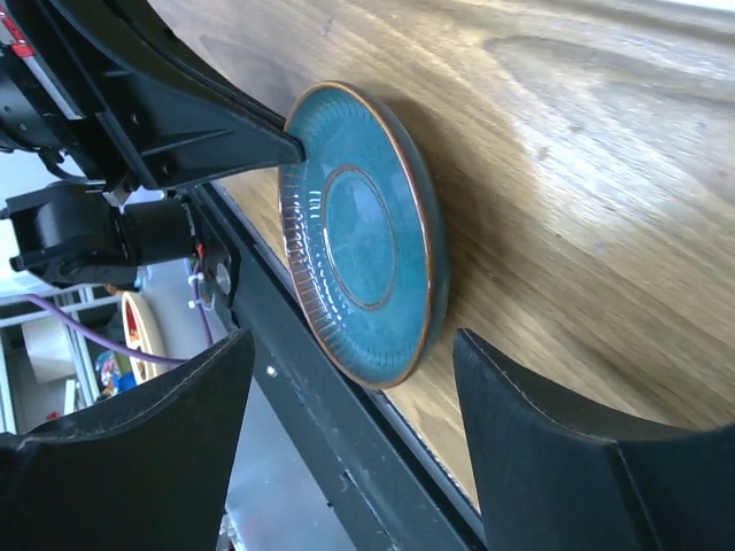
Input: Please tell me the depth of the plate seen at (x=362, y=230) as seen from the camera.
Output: about 21.8 cm
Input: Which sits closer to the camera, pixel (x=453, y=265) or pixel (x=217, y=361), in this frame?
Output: pixel (x=217, y=361)
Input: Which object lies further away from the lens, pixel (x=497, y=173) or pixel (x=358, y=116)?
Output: pixel (x=358, y=116)
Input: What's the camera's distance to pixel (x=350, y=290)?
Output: about 23.7 cm
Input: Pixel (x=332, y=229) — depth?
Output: about 23.9 cm
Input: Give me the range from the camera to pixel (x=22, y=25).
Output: about 17.2 cm
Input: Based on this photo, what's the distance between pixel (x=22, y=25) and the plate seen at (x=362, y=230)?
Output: about 15.7 cm
